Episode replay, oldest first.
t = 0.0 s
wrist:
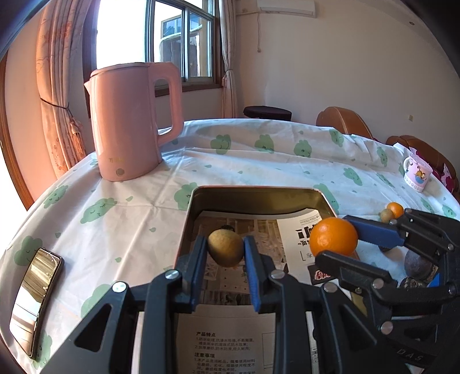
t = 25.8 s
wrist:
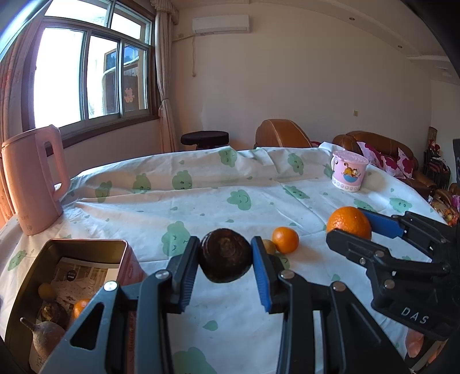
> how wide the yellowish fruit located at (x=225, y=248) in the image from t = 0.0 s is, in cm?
around 2.8 cm
